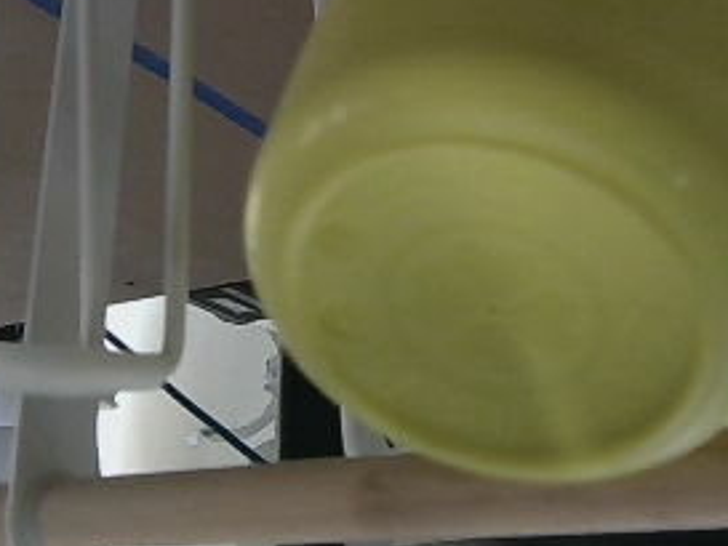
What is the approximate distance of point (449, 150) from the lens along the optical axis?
0.107 m

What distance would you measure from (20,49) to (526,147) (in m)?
0.342

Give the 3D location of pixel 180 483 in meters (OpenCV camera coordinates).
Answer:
(-0.031, 0.036, 0.215)

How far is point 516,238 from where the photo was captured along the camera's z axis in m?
0.111

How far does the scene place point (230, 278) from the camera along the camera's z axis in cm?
64.5

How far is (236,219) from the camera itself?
22.08 inches

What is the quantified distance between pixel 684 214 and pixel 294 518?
113mm

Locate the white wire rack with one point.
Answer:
(113, 83)

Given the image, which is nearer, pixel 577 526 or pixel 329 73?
pixel 329 73

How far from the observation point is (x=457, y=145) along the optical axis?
0.106 meters

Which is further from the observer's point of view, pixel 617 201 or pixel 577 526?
pixel 577 526

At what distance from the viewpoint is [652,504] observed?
0.169 metres

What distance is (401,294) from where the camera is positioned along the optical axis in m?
0.120

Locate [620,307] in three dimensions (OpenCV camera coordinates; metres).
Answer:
(0.023, 0.003, 0.112)

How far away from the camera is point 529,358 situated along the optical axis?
12.0 cm

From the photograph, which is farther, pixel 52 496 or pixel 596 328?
pixel 52 496

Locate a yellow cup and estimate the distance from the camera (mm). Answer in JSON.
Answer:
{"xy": [574, 83], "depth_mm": 102}

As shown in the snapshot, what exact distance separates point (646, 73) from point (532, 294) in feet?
0.079
